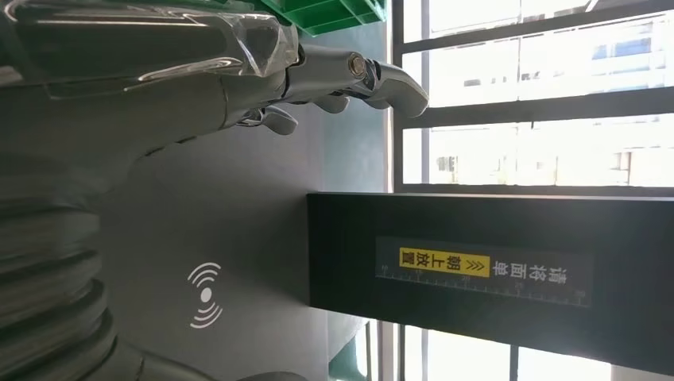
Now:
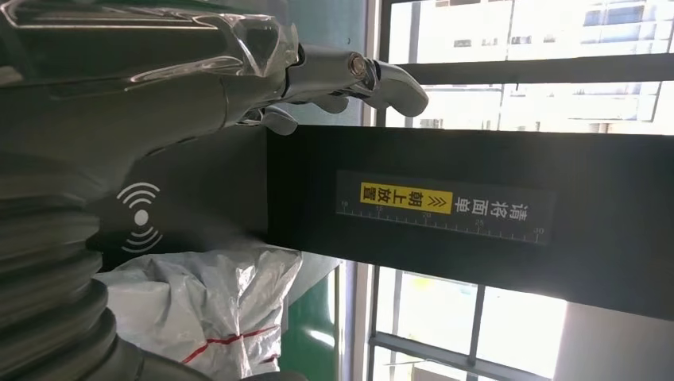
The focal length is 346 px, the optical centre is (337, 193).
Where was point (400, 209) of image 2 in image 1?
[439, 272]
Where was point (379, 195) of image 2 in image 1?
[418, 259]
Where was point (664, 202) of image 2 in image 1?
out of view
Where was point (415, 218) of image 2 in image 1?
[454, 281]
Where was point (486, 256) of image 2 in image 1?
[529, 318]
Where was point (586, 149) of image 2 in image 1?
[617, 215]
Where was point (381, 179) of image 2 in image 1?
[418, 244]
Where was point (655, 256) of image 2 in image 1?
out of view
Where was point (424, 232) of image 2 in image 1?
[464, 294]
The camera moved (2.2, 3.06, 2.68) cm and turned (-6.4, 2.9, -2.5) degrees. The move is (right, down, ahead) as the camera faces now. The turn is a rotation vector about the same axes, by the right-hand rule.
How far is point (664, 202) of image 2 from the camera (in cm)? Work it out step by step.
Same point in image 1: out of view, so can't triangulate
Depth by eye ≈ 25.3 cm
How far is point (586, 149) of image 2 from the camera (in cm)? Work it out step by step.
Same point in image 1: (617, 215)
Lens distortion: small
Without the rotation = (617, 215) rotated by (6.4, -2.9, 2.5) degrees = (588, 188)
Disparity in y = 188 - 149 = 39 px
Pixels from centre = 188 - 193 = -5 px
Depth = (focal length × move down - pixels from centre × move ahead) / disparity = (346 × 3.06 - (-5) × 2.68) / 39 = (1058.76 - (-13.4)) / 39 = 1072.16 / 39 = 27.5 cm
